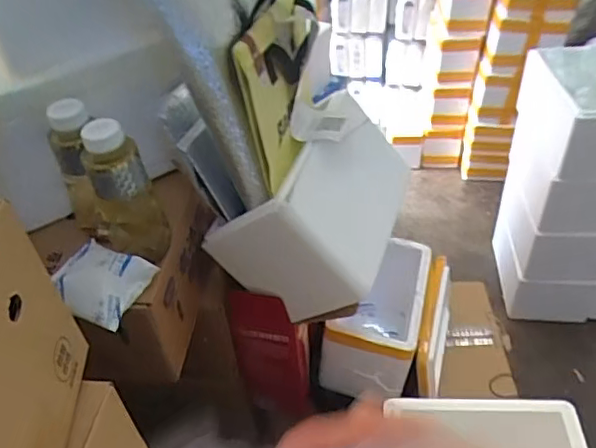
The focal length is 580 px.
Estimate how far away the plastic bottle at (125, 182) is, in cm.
65.0
